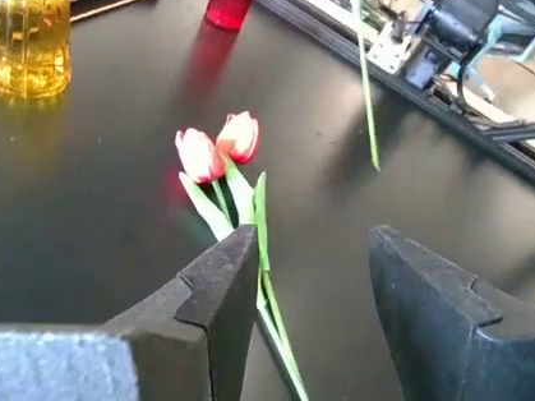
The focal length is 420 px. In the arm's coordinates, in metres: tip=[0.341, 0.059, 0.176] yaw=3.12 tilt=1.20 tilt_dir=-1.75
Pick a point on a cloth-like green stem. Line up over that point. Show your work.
Cloth-like green stem: pixel (217, 188)
Where the gripper would land: below the picture
Gap right in the picture: about 0.000 m
Gap up in the picture: about 0.176 m
Picture right, in the arm's axes = (cos(yaw), sin(yaw)) = (cos(3.12), sin(3.12)) = (-1.000, 0.022)
Picture up, in the arm's axes = (-sin(yaw), cos(yaw)) = (-0.022, -1.000)
Move = gap right * picture right + gap up * picture up = 0.000 * (-1.000, 0.022) + 0.176 * (-0.022, -1.000) = (-0.004, -0.176) m
Target = tip + move = (0.341, 0.059) + (-0.004, -0.176) = (0.337, -0.117) m
Length of the move = sqrt((-0.004)^2 + (-0.176)^2) = 0.176 m
Already lined up (within 0.02 m)? 0.176 >= 0.02, so no
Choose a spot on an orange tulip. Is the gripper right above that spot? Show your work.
Orange tulip: pixel (203, 160)
Where the gripper would land: below the picture
Gap right in the picture: about -0.018 m
Gap up in the picture: about 0.183 m
Picture right, in the arm's axes = (cos(yaw), sin(yaw)) = (cos(3.12), sin(3.12)) = (-1.000, 0.022)
Picture up, in the arm's axes = (-sin(yaw), cos(yaw)) = (-0.022, -1.000)
Move = gap right * picture right + gap up * picture up = -0.018 * (-1.000, 0.022) + 0.183 * (-0.022, -1.000) = (0.014, -0.183) m
Target = tip + move = (0.341, 0.059) + (0.014, -0.183) = (0.355, -0.124) m
Length of the move = sqrt(0.014^2 + (-0.183)^2) = 0.184 m
Lined up (within 0.02 m)? 0.184 >= 0.02, so no
